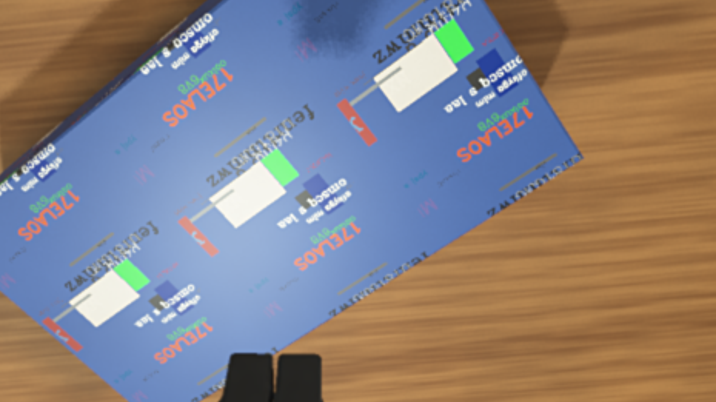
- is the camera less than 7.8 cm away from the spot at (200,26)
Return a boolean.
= false
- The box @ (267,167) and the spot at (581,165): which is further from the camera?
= spot at (581,165)
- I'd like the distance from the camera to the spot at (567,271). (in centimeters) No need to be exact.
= 28
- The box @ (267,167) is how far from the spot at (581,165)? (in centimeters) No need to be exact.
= 12
